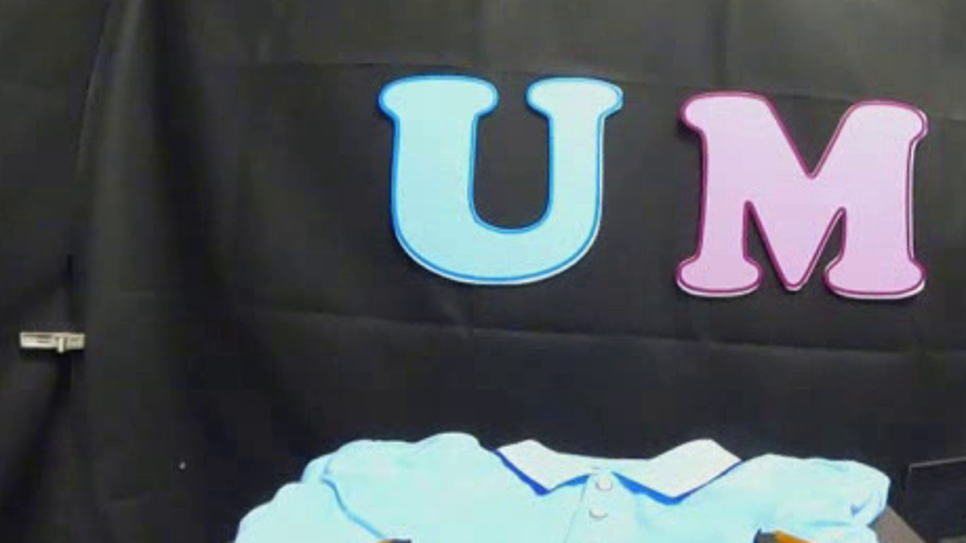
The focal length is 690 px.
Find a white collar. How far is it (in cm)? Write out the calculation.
Position in the image: (691, 466)
Opposite edges: (514, 470), (729, 470)
Size in pixels = 729 - 514 = 215 px
Actual size ~ 13.8 cm
Distance = focal length * actual size / size in pixels = 690 * 13.8 / 215 = 44.3 cm
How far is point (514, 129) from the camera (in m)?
0.914
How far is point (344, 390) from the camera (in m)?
0.924
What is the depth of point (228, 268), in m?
0.915
